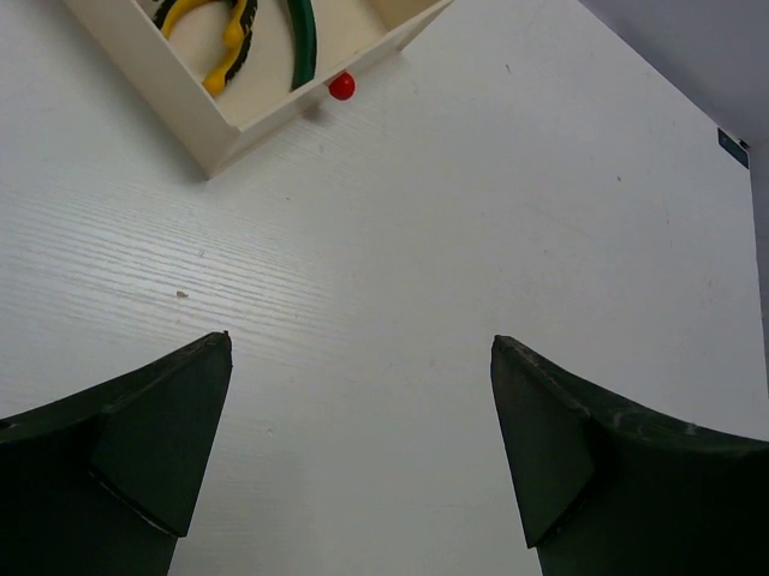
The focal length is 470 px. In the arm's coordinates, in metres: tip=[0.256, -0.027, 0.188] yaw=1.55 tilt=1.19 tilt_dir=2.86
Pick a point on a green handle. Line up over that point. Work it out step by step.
Green handle: pixel (303, 42)
Going straight down, the gripper lands at: (215, 372)
Gap right in the picture ≈ 0.038 m
Gap up in the picture ≈ 0.242 m
Picture right, in the arm's axes = (cos(yaw), sin(yaw)) = (cos(1.55), sin(1.55)) = (0.021, 1.000)
Picture up, in the arm's axes = (-sin(yaw), cos(yaw)) = (-1.000, 0.021)
Move = gap right × picture right + gap up × picture up = 0.038 × (0.021, 1.000) + 0.242 × (-1.000, 0.021) = (-0.241, 0.043) m
New position = tip + move = (0.256, -0.027) + (-0.241, 0.043) = (0.015, 0.016) m
Distance to move = √((-0.241)² + 0.043²) = 0.245 m
Lined up before the move (within 0.02 m)? 0.245 ≥ 0.02, so no
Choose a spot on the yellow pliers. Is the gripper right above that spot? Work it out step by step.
Yellow pliers: pixel (228, 53)
Going straight down, the gripper lands at: (215, 372)
Gap right in the picture ≈ -0.014 m (as if seen from straight overhead; perspective puts the point's pixel right of the landing spot)
Gap up in the picture ≈ 0.210 m
Picture right, in the arm's axes = (cos(yaw), sin(yaw)) = (cos(1.55), sin(1.55)) = (0.021, 1.000)
Picture up, in the arm's axes = (-sin(yaw), cos(yaw)) = (-1.000, 0.021)
Move = gap right × picture right + gap up × picture up = -0.014 × (0.021, 1.000) + 0.210 × (-1.000, 0.021) = (-0.210, -0.010) m
New position = tip + move = (0.256, -0.027) + (-0.210, -0.010) = (0.046, -0.037) m
Distance to move = √((-0.210)² + (-0.010)²) = 0.210 m
Lined up (within 0.02 m)? 0.210 ≥ 0.02, so no
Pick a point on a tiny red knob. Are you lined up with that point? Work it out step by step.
Tiny red knob: pixel (341, 85)
Going straight down, the gripper lands at: (215, 372)
Gap right in the picture ≈ 0.060 m
Gap up in the picture ≈ 0.199 m
Picture right, in the arm's axes = (cos(yaw), sin(yaw)) = (cos(1.55), sin(1.55)) = (0.021, 1.000)
Picture up, in the arm's axes = (-sin(yaw), cos(yaw)) = (-1.000, 0.021)
Move = gap right × picture right + gap up × picture up = 0.060 × (0.021, 1.000) + 0.199 × (-1.000, 0.021) = (-0.198, 0.064) m
New position = tip + move = (0.256, -0.027) + (-0.198, 0.064) = (0.058, 0.037) m
Distance to move = √((-0.198)² + 0.064²) = 0.208 m
Lined up (within 0.02 m)? 0.208 ≥ 0.02, so no
